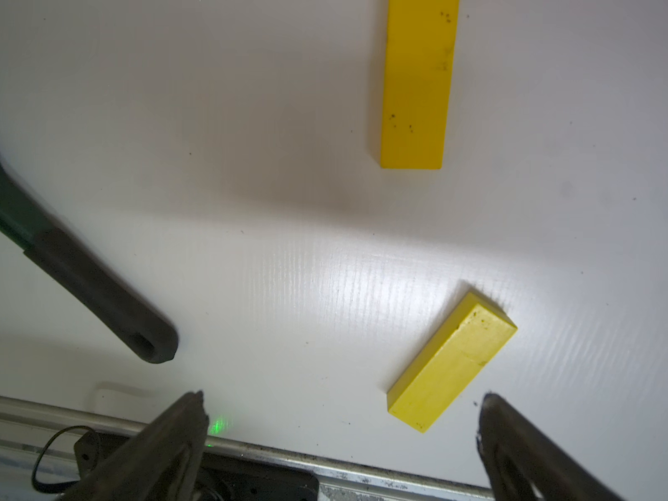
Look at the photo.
Measure longest side of the yellow bar at 477,329. Give it in centimetres.

about 8.9 cm

What's the z-distance of the yellow bar at 477,329 from the camera? Give it in centimetres.

about 15.7 cm

